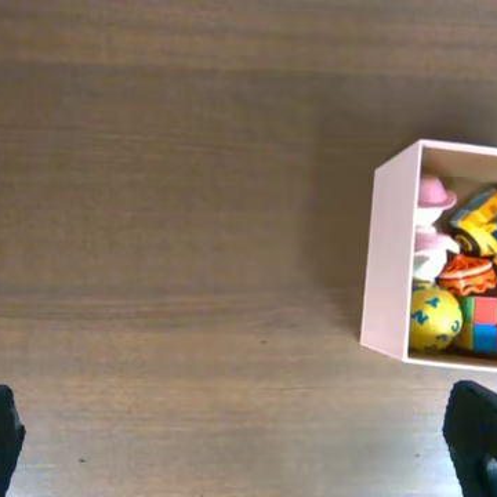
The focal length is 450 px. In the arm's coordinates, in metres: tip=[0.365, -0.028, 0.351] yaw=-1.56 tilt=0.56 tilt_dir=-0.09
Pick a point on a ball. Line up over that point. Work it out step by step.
Ball: at (436, 316)
Where the gripper would land: (213, 319)
Gap right in the picture ≈ 0.202 m
Gap up in the picture ≈ 0.006 m
Picture right, in the arm's axes = (cos(yaw), sin(yaw)) = (cos(-1.56), sin(-1.56)) = (0.011, -1.000)
Picture up, in the arm's axes = (-sin(yaw), cos(yaw)) = (1.000, 0.011)
Move = gap right × picture right + gap up × picture up = 0.202 × (0.011, -1.000) + 0.006 × (1.000, 0.011) = (0.008, -0.202) m
Goal = tip + move = (0.365, -0.028) + (0.008, -0.202) = (0.373, -0.230) m
Length of the move = √(0.008² + (-0.202)²) = 0.202 m
Lined up to begin with (within 0.02 m)? 0.202 ≥ 0.02, so no
